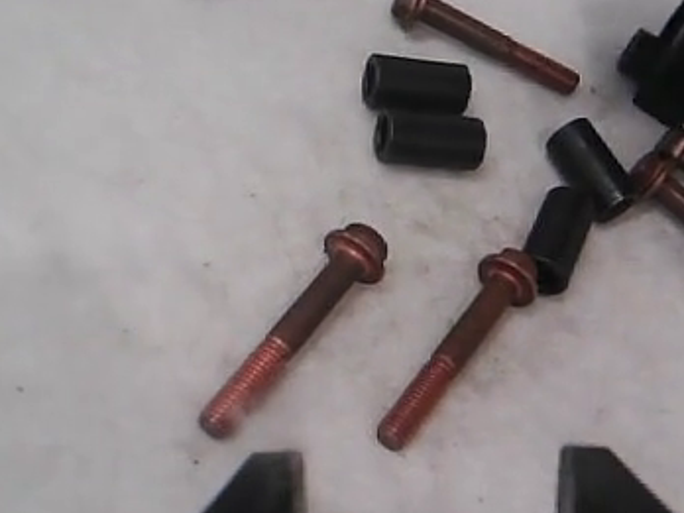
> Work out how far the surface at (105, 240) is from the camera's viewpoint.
Roughly 27.1 cm from the viewpoint.
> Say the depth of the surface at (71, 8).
It's about 30.9 cm away.
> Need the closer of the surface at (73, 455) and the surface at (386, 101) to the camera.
The nearer one is the surface at (73, 455).
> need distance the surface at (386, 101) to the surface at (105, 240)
I get 9.9 cm.
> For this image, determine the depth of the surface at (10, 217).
It's roughly 26.7 cm from the lens.
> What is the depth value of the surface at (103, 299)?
About 26.2 cm from the camera.
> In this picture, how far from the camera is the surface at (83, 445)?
Around 24.1 cm.
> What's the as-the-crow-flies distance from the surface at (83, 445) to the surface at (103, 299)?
4.0 cm
